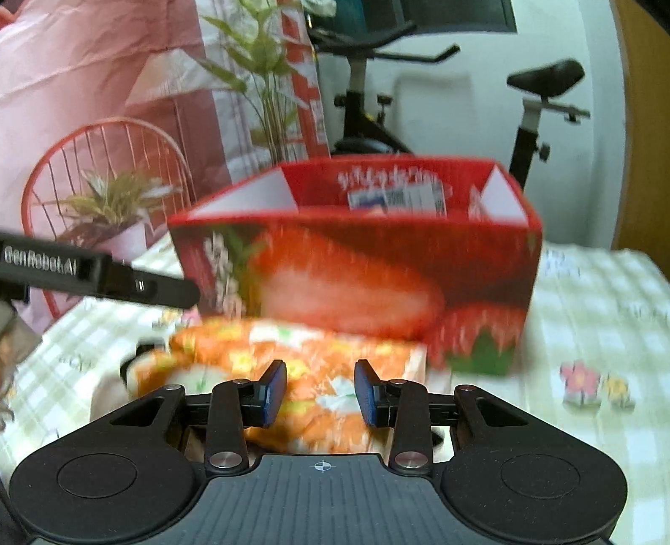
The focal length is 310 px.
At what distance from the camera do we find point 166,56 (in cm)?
52.0

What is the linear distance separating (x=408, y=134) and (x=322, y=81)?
1.349 feet

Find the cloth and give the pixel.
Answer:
(292, 378)

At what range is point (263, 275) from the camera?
9.76 inches

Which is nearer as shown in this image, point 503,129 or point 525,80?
point 525,80

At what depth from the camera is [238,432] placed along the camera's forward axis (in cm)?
6.3

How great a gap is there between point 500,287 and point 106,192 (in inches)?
27.05

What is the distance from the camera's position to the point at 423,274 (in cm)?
19.6

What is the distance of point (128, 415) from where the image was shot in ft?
0.21

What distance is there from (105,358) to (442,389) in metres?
0.36

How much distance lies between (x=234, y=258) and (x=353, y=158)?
0.23m

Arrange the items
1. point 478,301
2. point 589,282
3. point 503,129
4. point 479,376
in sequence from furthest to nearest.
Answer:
point 503,129 → point 589,282 → point 479,376 → point 478,301

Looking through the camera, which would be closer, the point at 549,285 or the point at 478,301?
the point at 478,301

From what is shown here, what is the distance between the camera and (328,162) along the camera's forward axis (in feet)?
1.36

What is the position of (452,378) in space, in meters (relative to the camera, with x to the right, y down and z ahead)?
(0.094, 0.082, 0.226)

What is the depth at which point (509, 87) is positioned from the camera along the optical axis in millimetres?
864

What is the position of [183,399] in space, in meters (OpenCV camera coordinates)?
(-0.044, 0.037, 0.079)

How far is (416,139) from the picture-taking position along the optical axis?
3.894ft

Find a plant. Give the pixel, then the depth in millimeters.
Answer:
(258, 83), 743 millimeters
